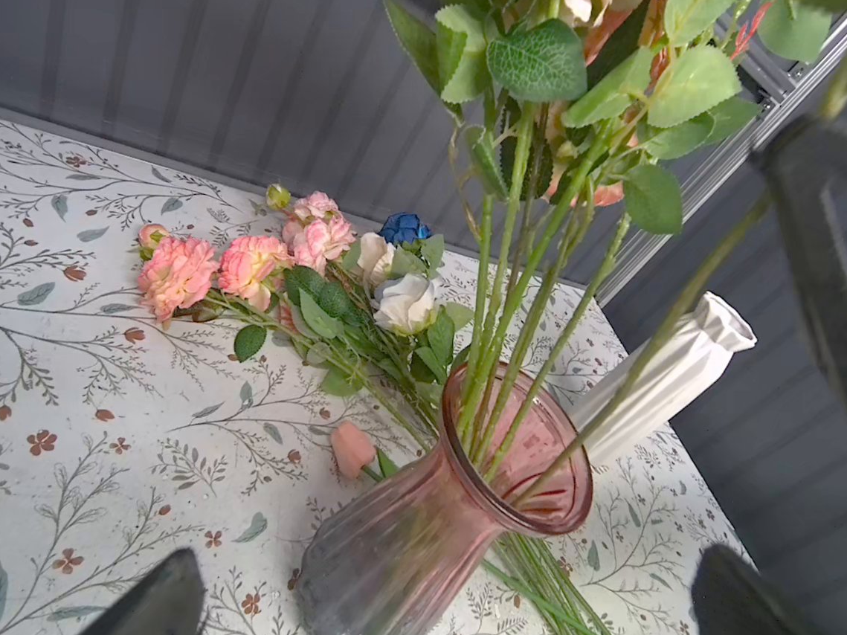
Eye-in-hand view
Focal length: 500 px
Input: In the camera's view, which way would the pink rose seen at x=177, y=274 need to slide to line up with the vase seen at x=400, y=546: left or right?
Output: right
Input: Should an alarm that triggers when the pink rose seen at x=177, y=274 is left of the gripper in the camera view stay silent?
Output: no
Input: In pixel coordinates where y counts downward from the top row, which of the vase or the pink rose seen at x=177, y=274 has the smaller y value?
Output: the pink rose
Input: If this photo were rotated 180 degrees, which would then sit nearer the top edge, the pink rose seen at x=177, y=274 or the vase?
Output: the vase
